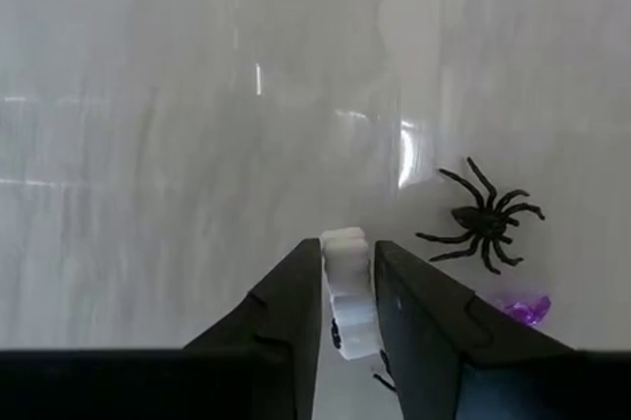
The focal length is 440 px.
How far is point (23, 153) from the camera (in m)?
0.11
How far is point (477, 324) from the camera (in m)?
0.07
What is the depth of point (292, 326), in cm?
6.4
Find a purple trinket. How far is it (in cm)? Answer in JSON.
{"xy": [526, 307], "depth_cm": 12.2}
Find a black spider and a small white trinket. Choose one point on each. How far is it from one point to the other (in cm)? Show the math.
Black spider: pixel (483, 219), depth: about 11.9 cm
Small white trinket: pixel (347, 293), depth: about 11.5 cm
Offset across the image: about 4.3 cm
Depth offset = 11.9 - 11.5 = 0.4 cm
Distance = sqrt(offset across the image^2 + depth offset^2) = sqrt(4.3^2 + 0.4^2) = 4.3 cm
